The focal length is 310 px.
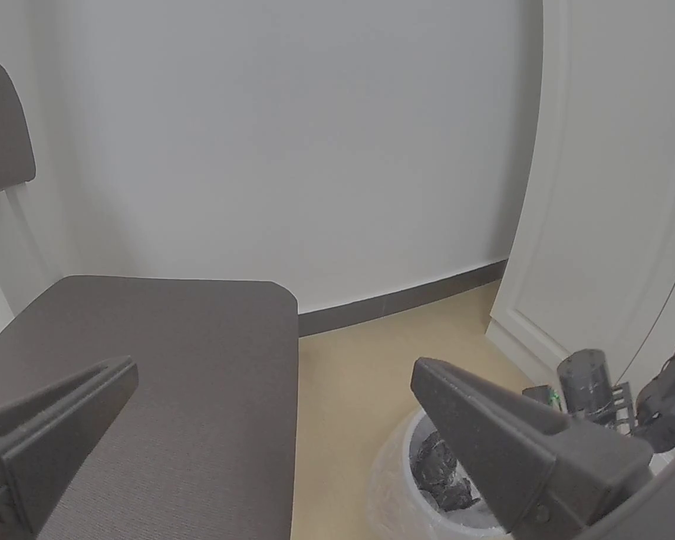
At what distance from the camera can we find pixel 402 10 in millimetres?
545

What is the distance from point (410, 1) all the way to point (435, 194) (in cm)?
51.0

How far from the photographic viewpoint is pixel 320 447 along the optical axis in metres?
0.645

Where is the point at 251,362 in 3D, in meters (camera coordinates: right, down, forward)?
(-0.081, 0.092, 0.288)

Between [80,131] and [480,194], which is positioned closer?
[80,131]

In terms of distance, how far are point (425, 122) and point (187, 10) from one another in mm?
610

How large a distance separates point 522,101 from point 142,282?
1110 millimetres

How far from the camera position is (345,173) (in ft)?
2.310

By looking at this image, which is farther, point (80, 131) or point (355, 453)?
point (355, 453)

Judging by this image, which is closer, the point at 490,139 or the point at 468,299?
the point at 490,139

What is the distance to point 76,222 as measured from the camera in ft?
1.658

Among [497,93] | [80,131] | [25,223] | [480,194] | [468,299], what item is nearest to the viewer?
[25,223]

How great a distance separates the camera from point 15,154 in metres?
0.241

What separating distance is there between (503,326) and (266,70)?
2.965 ft

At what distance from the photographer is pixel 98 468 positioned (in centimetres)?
16.9

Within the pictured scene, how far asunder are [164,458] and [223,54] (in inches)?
24.88

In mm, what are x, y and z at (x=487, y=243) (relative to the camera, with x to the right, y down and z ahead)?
(539, -80, 1062)

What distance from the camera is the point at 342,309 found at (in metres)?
0.932

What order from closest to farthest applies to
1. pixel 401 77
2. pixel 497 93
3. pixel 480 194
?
pixel 401 77
pixel 497 93
pixel 480 194

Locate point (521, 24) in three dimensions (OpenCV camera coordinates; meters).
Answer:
(0.598, -0.683, 0.675)

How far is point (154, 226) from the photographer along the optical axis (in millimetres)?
587

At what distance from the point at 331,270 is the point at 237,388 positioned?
0.594 m

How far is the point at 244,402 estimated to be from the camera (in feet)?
0.825
